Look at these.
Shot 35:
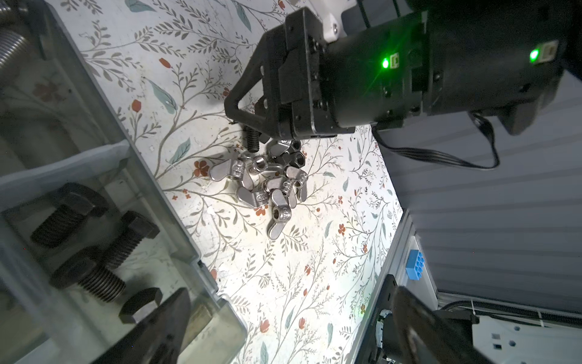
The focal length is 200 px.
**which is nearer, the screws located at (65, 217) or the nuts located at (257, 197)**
The screws is nearer the lens.

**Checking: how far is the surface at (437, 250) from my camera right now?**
That's 0.569 meters.

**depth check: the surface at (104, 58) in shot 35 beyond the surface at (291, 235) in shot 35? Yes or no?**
No

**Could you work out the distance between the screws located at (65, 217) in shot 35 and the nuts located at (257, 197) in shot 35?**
~0.137 meters

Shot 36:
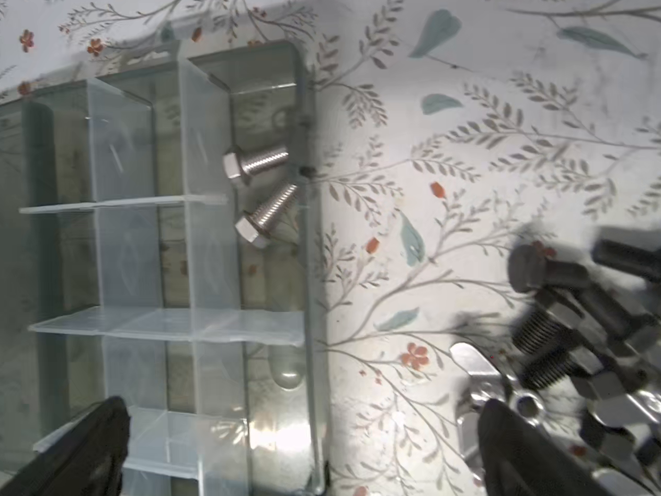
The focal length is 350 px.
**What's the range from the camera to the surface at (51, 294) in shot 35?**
0.124 meters, roughly.

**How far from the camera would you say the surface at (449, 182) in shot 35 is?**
0.477 meters.

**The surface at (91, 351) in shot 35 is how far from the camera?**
It's roughly 0.131 meters from the lens.

